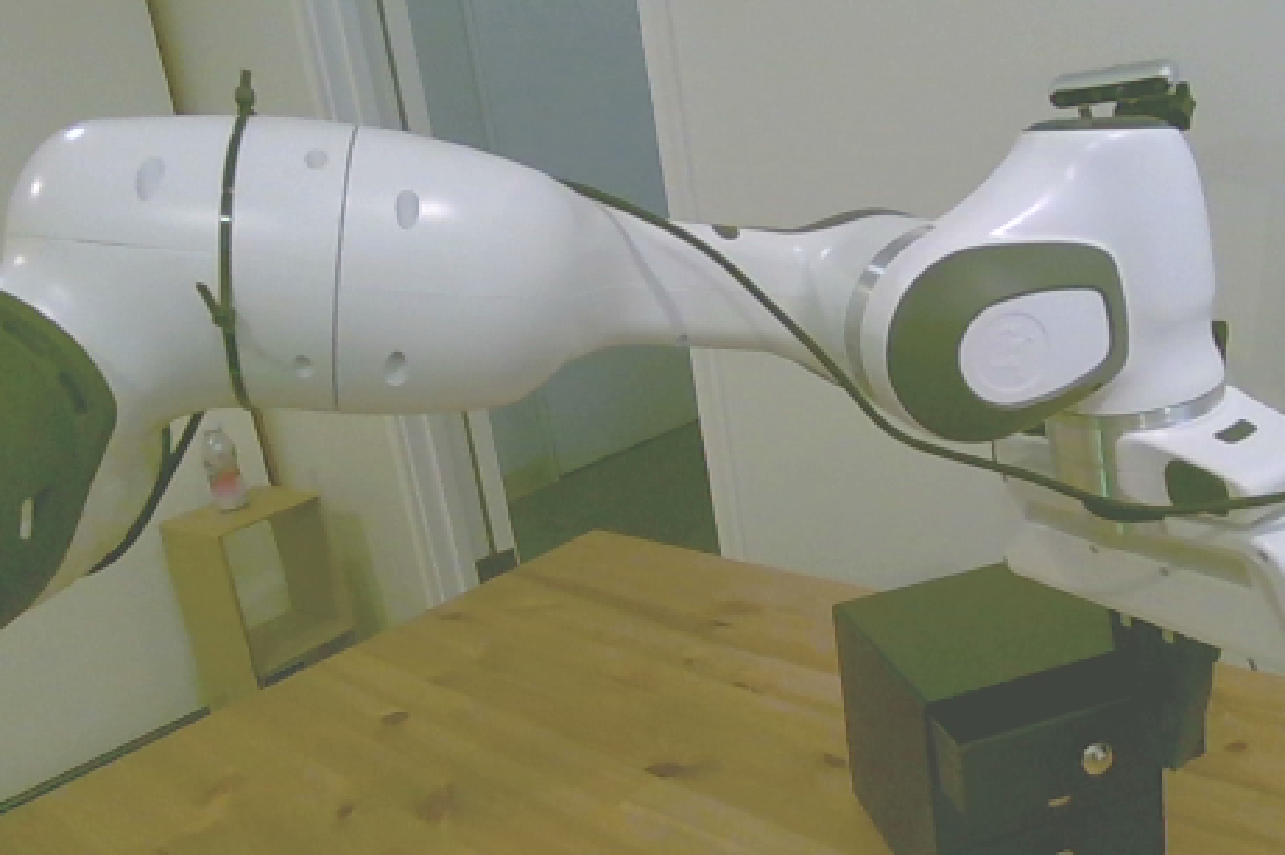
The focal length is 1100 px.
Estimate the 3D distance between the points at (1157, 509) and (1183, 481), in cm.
4.0
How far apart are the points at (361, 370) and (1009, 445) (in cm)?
37.3
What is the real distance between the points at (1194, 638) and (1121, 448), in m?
0.118
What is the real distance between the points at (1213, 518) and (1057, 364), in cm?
10.8
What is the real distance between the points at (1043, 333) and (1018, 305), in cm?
1.7
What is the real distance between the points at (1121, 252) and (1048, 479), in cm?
15.3
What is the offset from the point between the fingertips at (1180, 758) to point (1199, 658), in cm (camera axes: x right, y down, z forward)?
-0.4, -6.3, -3.7
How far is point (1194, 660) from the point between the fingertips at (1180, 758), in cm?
7.4
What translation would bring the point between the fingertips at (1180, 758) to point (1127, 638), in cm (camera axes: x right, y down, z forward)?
-3.3, -6.9, -1.4
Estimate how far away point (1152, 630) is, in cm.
57.1
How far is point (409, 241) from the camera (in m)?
0.373
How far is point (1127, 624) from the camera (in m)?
0.586
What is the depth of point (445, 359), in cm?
38.8
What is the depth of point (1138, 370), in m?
0.496
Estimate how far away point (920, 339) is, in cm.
45.3
